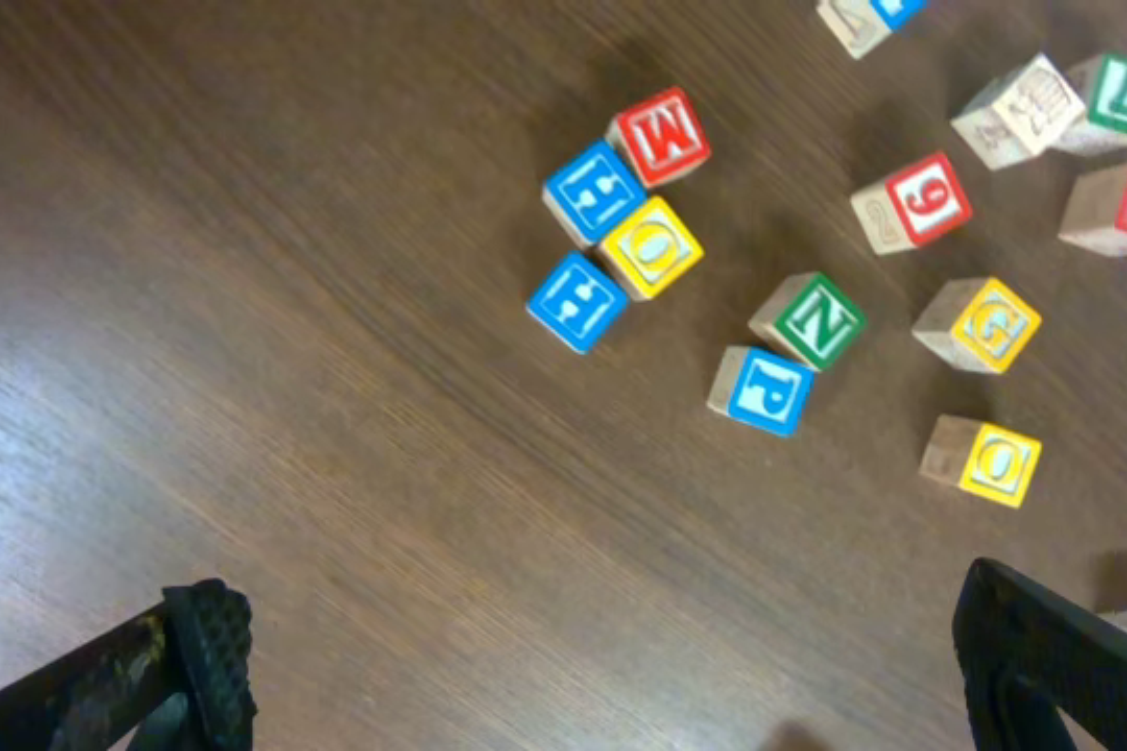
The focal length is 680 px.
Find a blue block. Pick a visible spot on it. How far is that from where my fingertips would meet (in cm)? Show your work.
Where the fingertips would meet: at (575, 617), depth ≈ 9.5 cm
Blue block: at (577, 303), depth ≈ 27.2 cm
Forward = object depth - fingertip depth = 27.2 - 9.5 = 17.7 cm
Right of the fingertips ≈ -0.1 cm
Down from the fingertips ≈ -6.3 cm
Total distance = √(forward² + right² + down²) = √(17.7² + (-0.1)² + (-6.3)²) = 18.8 cm
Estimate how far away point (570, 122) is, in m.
0.297
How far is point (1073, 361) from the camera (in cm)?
32.4
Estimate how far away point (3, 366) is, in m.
0.283
